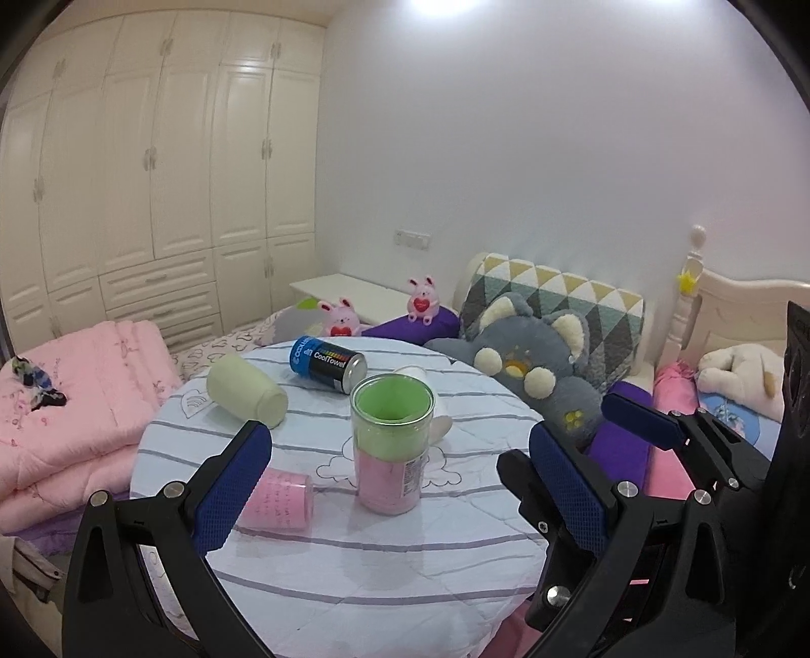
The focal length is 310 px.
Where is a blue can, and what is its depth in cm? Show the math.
Location: (328, 363)
Endpoints: (320, 383), (335, 345)
Apparent size = √((335 − 320)² + (383 − 345)²) = 41 px
Physical size ≈ 6.3 cm
Depth = focal length × physical size ÷ apparent size = 310 × 6.3 ÷ 41 = 47.6 cm
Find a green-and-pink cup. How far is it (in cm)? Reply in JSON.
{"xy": [392, 445], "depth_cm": 22.9}
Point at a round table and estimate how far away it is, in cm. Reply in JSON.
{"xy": [354, 572], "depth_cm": 20.8}
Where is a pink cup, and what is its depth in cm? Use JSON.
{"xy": [278, 500], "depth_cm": 22.7}
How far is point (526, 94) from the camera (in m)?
0.929
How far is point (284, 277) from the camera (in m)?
2.134
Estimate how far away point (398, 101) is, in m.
1.362
